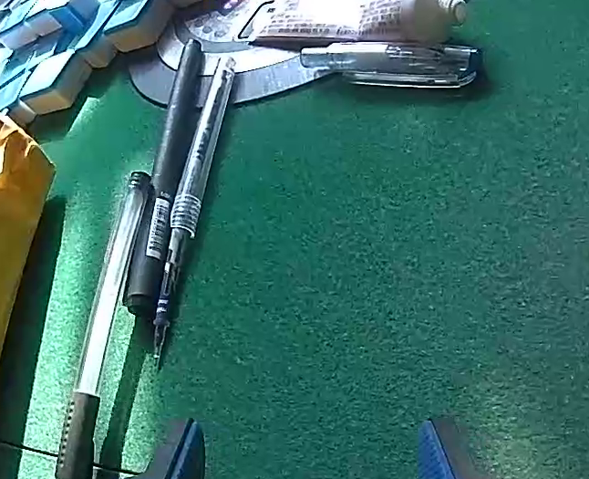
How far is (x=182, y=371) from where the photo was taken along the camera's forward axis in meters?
0.17

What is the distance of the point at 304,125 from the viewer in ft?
0.66

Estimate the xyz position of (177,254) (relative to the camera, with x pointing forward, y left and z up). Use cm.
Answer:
(19.3, 4.1, -0.5)

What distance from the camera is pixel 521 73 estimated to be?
0.546ft

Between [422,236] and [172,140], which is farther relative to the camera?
[172,140]

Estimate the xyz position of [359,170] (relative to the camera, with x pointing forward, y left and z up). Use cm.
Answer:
(17.7, -2.1, 2.2)

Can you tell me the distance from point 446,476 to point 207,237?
0.12 meters

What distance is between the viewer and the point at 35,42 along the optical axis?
1.183 ft

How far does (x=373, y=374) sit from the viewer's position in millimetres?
140

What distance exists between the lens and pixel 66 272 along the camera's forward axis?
22.8 centimetres

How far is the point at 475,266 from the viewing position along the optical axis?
142mm

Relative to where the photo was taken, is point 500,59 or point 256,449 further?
point 500,59

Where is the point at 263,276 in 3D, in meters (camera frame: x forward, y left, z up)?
(0.174, 0.009, -0.012)

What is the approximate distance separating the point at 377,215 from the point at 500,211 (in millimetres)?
37

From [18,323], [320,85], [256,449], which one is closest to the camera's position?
[256,449]

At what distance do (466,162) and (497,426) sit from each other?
78 millimetres

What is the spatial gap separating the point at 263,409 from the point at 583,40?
15.6cm

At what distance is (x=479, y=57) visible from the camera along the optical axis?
0.560 feet

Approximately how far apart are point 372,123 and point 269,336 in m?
0.08

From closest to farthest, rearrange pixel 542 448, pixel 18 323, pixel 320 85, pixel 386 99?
pixel 542 448 → pixel 386 99 → pixel 320 85 → pixel 18 323

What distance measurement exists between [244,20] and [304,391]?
0.609ft

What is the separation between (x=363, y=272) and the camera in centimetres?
15.7
